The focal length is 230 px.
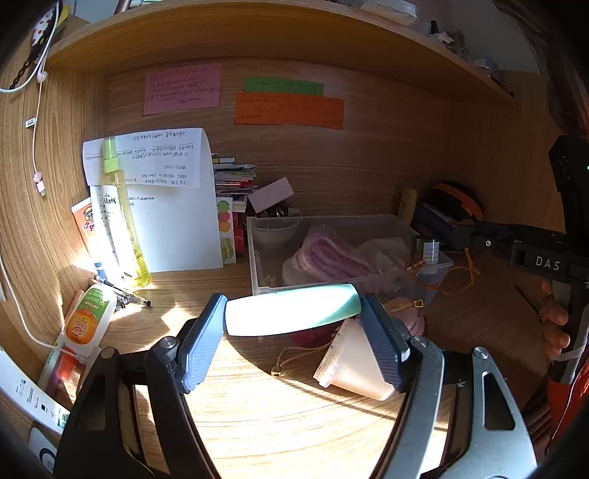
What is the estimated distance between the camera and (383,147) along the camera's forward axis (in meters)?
0.440

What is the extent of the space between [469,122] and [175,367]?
0.650 meters

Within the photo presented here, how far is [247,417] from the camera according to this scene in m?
0.148

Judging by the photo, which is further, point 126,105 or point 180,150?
point 126,105

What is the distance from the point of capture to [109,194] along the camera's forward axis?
0.207m

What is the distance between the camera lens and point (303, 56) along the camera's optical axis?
11.58 inches

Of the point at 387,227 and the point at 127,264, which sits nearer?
the point at 127,264

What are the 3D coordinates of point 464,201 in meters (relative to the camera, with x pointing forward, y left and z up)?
(0.383, -0.370, 0.080)

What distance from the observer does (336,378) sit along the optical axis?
5.95 inches

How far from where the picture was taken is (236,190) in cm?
31.9

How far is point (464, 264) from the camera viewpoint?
1.213ft

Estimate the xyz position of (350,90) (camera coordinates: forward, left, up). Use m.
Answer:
(0.366, -0.111, 0.290)

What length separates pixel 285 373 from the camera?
194 millimetres

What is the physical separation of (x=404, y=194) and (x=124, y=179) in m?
0.533

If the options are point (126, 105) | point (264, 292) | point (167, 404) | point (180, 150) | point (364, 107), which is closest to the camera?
point (167, 404)

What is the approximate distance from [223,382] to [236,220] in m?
0.229

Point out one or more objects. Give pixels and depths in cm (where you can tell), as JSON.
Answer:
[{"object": "cream cup", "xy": [353, 365], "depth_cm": 15.0}, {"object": "yellow spray bottle", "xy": [122, 221], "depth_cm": 23.1}, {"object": "pale teal tube", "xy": [291, 313], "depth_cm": 10.6}, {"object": "orange label", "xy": [87, 317]}, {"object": "clear plastic bin", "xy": [258, 251]}]

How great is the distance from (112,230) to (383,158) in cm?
52.2
